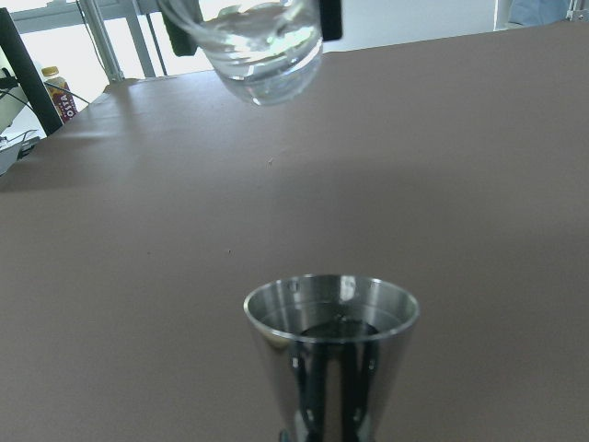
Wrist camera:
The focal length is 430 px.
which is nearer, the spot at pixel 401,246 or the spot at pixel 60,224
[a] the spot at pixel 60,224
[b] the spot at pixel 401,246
b
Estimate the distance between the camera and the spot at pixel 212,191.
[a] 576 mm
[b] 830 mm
a
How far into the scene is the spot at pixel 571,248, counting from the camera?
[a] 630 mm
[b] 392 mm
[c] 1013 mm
b
